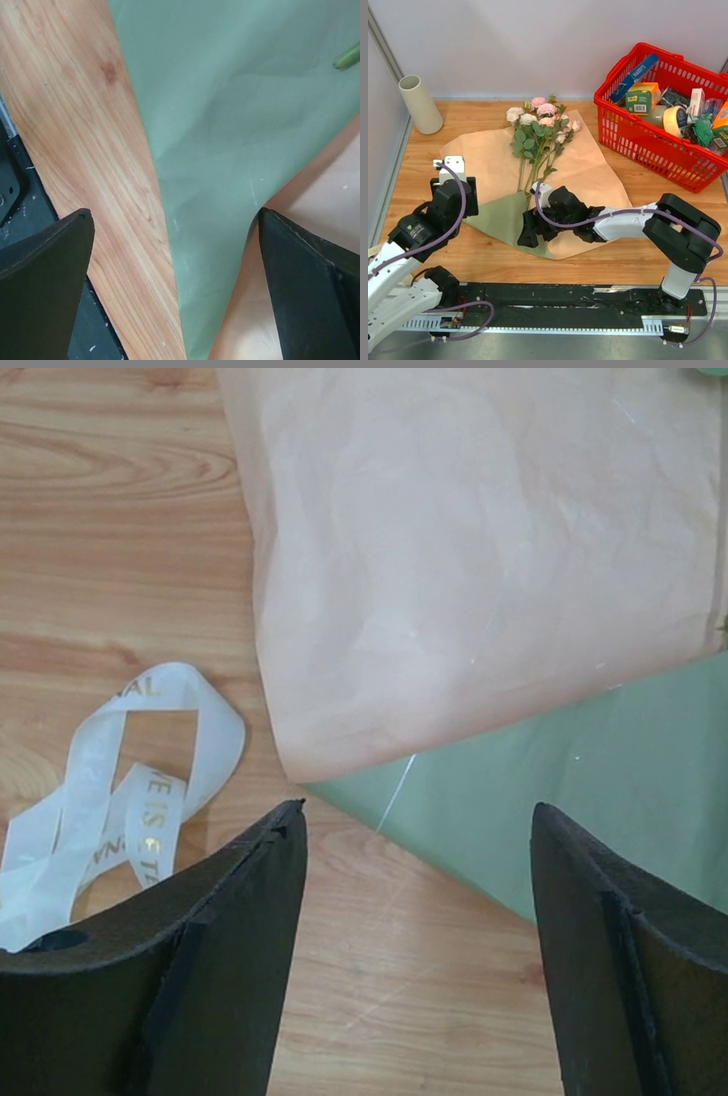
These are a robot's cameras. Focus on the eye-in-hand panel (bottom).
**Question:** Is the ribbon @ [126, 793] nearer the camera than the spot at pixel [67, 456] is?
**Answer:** Yes

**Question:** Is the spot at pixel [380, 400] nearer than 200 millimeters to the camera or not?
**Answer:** No

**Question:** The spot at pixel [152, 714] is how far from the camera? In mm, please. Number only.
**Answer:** 359

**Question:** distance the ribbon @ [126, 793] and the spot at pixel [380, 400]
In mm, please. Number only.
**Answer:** 250

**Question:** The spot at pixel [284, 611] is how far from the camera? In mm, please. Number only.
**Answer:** 348

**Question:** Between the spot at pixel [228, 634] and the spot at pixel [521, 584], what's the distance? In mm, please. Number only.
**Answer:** 159

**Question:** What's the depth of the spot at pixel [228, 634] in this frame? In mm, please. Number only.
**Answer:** 360

